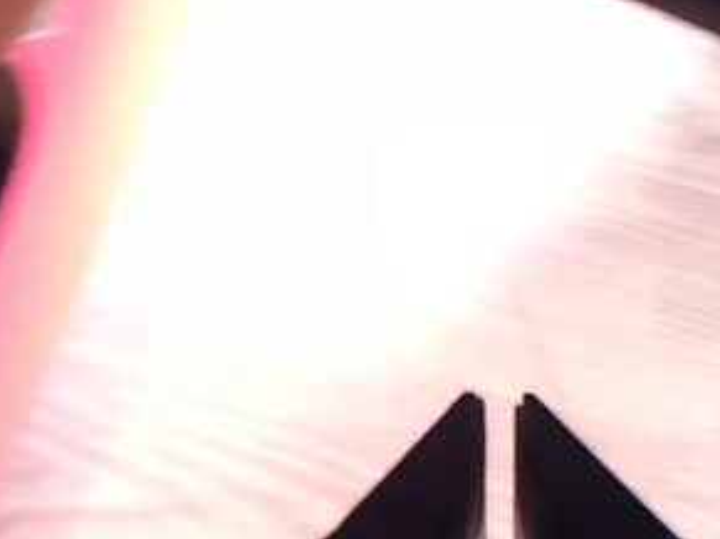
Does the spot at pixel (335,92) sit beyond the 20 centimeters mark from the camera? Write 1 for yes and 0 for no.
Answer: 1
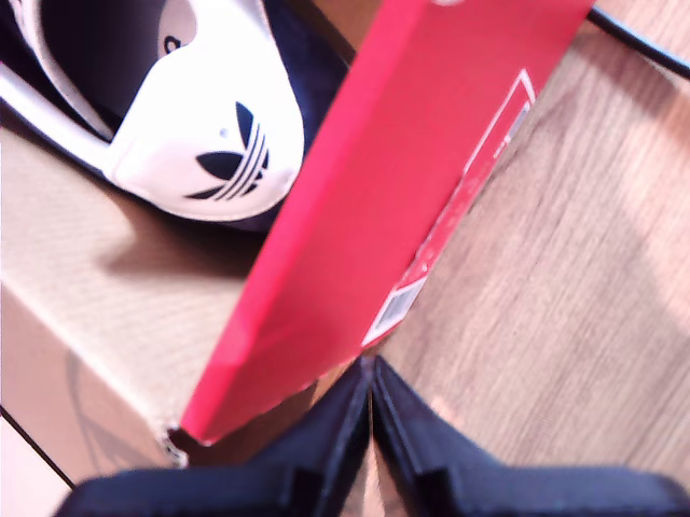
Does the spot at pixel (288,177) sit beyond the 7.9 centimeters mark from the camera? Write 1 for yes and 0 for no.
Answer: 1
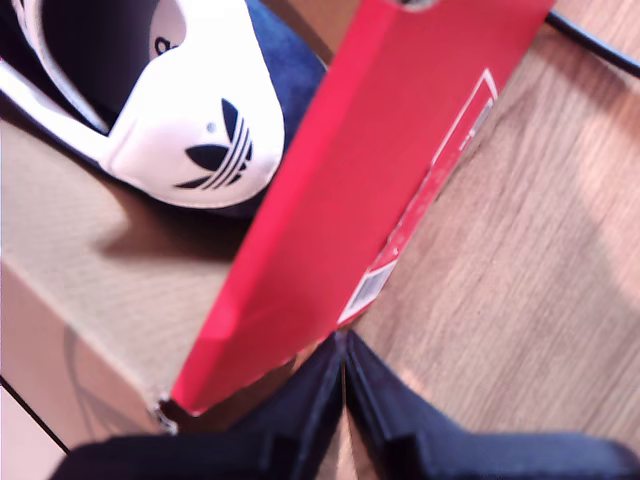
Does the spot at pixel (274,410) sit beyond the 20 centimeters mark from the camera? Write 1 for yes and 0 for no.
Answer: 0
